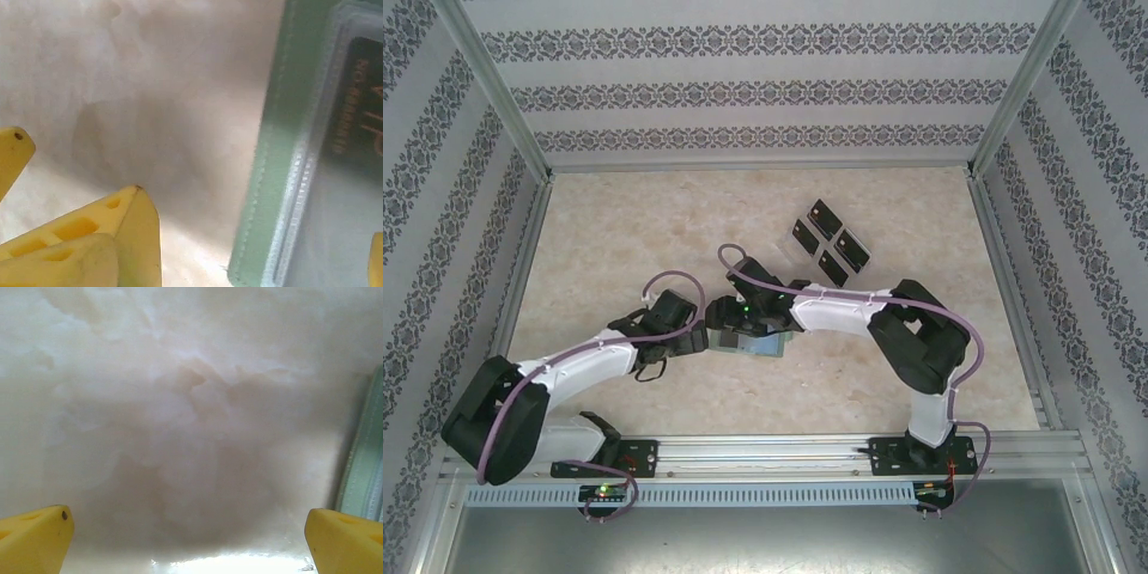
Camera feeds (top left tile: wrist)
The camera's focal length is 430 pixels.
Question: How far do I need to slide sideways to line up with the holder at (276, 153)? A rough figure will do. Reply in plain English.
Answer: That's 0.01 m right.

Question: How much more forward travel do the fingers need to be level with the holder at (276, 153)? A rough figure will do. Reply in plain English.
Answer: About 0.03 m.

